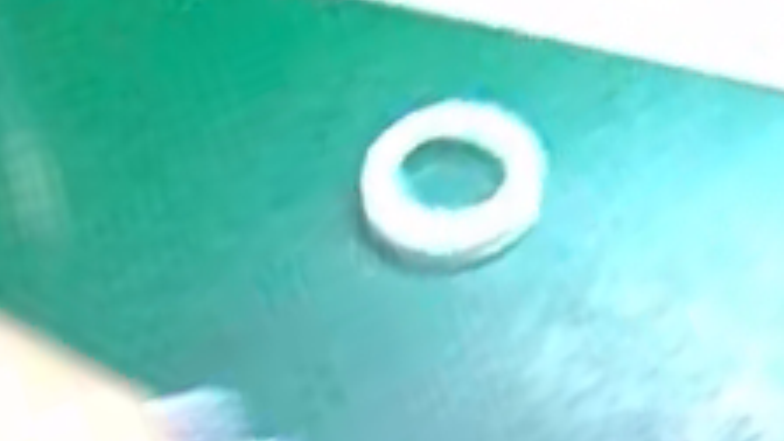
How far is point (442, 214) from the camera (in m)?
0.647
